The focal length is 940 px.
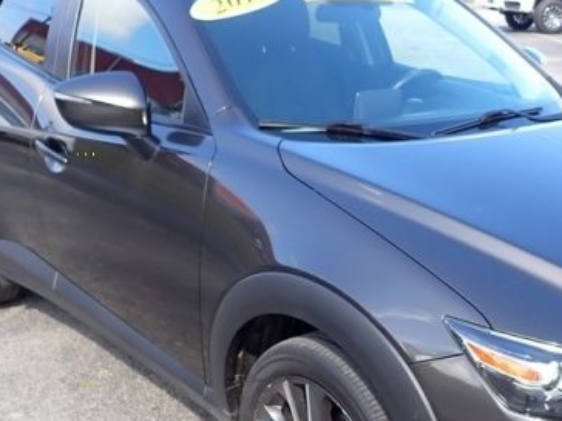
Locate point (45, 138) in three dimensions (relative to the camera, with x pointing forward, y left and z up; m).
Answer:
(3.75, 0.89, 0.27)

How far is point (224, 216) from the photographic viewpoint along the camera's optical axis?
281 cm

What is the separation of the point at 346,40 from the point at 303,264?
1191 millimetres

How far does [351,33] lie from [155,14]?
0.69 m

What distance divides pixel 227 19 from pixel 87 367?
1788 mm

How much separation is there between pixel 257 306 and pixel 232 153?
1.58ft

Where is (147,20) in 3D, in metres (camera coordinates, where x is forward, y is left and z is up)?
(3.34, 0.44, 0.64)

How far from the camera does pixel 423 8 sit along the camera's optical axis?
385 centimetres

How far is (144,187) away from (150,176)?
0.18 feet

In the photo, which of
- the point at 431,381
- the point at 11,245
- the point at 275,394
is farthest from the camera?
the point at 11,245

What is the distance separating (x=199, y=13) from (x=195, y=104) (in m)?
0.35

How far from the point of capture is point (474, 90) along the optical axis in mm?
3465

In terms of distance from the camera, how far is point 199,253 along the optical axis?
2.92 metres

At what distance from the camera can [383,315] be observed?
2258 mm

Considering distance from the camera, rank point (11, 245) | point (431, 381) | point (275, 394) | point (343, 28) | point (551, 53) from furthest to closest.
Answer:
point (551, 53) → point (11, 245) → point (343, 28) → point (275, 394) → point (431, 381)

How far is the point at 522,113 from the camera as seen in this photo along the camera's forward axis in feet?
10.9

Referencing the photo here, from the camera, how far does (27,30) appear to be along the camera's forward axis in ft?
13.7

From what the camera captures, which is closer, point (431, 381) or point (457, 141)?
point (431, 381)

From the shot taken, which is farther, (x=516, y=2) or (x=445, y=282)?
(x=516, y=2)

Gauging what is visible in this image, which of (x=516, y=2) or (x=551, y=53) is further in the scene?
(x=516, y=2)

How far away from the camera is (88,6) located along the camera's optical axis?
3.72 metres

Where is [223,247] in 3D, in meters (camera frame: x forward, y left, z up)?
(2.81, 0.17, -0.11)

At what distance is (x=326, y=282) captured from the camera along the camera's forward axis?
242 cm
